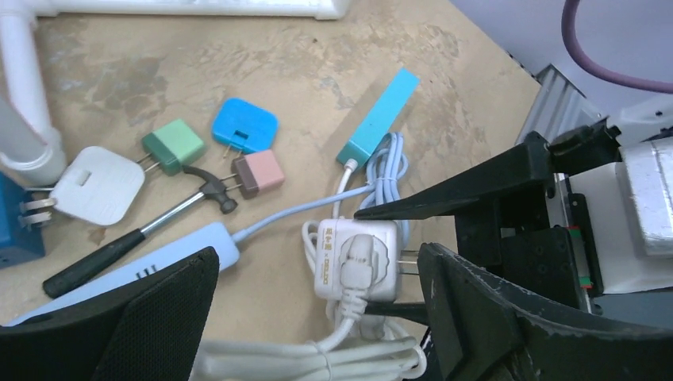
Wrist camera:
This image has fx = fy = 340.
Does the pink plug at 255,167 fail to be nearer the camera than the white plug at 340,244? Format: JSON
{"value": "yes"}
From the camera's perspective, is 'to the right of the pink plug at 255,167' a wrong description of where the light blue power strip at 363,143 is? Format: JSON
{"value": "no"}
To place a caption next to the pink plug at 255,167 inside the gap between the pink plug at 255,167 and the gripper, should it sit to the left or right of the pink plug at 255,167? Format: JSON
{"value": "right"}
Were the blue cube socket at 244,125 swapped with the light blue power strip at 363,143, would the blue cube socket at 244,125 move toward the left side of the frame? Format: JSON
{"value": "no"}
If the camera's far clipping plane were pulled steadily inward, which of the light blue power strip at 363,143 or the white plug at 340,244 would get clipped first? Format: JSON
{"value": "the light blue power strip"}
